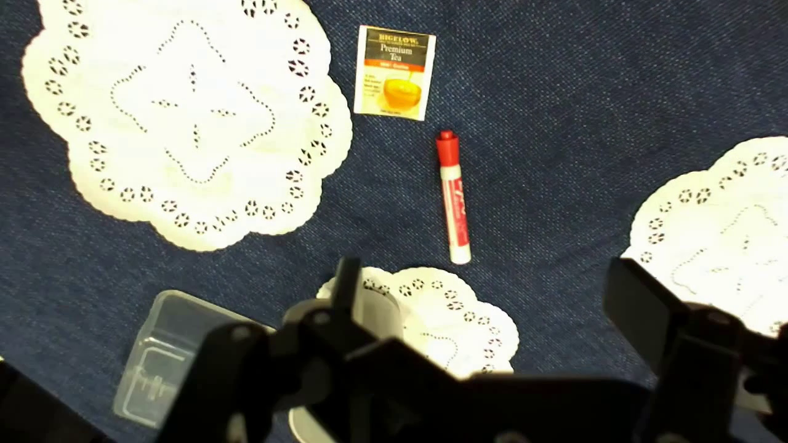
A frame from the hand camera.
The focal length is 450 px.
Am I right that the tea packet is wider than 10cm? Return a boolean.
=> False
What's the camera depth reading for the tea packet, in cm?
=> 34.6cm
